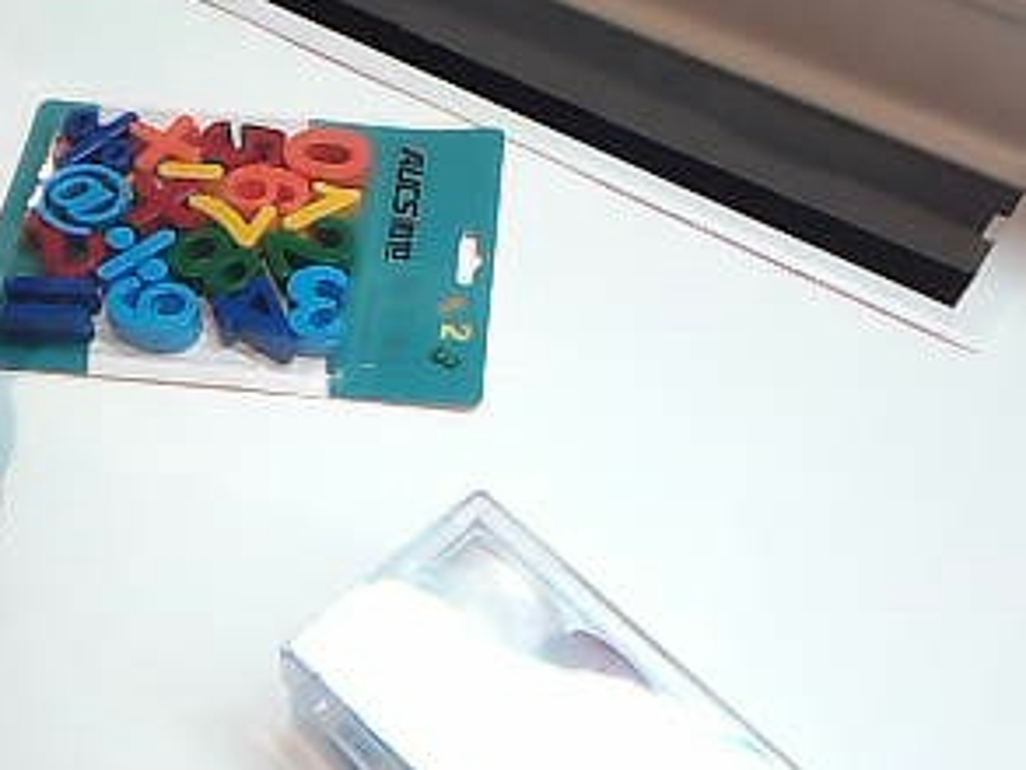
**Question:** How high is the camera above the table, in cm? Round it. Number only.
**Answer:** 42

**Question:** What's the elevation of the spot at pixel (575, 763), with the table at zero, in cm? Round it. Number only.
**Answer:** 4

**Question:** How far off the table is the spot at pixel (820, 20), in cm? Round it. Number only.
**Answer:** 2

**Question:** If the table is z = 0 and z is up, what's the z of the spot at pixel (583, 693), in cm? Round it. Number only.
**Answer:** 4

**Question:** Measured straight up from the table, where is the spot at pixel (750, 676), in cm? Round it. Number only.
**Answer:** 0

